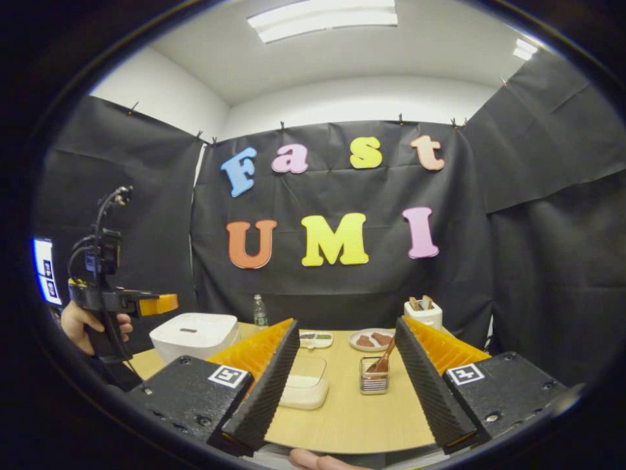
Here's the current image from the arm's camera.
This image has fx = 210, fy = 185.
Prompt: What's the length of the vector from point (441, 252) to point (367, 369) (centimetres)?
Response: 82.0

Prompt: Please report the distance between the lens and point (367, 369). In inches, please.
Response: 16.5

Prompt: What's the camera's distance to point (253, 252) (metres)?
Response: 1.138

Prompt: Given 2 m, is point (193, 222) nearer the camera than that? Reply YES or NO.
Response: YES

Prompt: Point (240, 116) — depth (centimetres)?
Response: 191.9

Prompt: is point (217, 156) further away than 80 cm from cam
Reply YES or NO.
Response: YES

